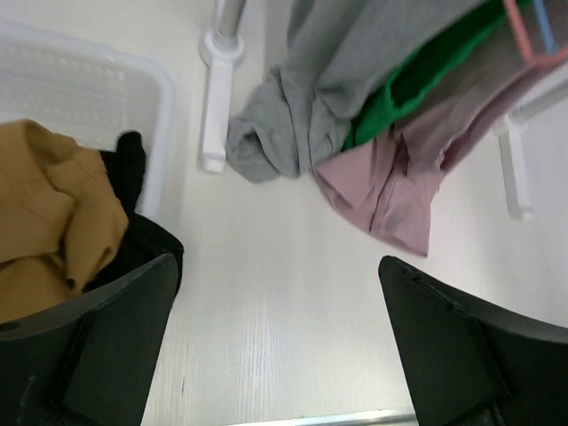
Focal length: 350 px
Query: Say which is more distant from the camera: the surface at (229, 338) or the surface at (129, 201). Return JSON.
Result: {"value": "surface at (229, 338)"}
Query: Which would the camera see as farther away: the surface at (338, 179) or the surface at (501, 193)? Return JSON.
Result: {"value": "surface at (501, 193)"}
Query: What's the 3D distance the surface at (338, 179) to the surface at (229, 338)? I need it in centimeters. Return JSON.
Result: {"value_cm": 24.2}
Query: The surface at (501, 193) is how far from the surface at (197, 316)? I need it in centimeters. Return JSON.
Result: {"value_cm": 53.5}
Query: Find the real distance, not the image one, between the surface at (185, 164) and the surface at (41, 119). I need it in centimeters. Return JSON.
Result: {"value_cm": 16.6}
Query: Please tell me the depth of the surface at (185, 164) as seen from the camera. I need it in centimeters. Return JSON.
Result: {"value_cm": 43.6}
